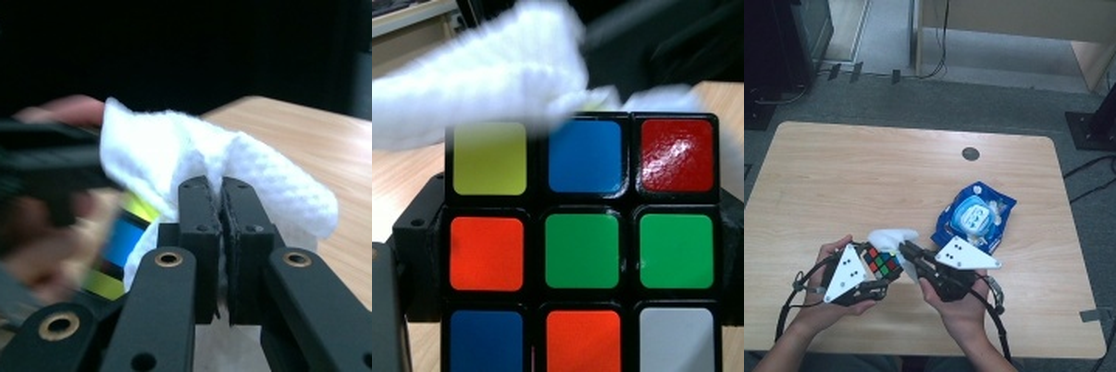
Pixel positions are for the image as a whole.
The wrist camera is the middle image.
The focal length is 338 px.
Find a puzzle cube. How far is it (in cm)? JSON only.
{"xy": [582, 248], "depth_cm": 7.1}
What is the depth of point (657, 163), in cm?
7.2
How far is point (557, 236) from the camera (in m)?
0.072
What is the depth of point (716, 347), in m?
0.069
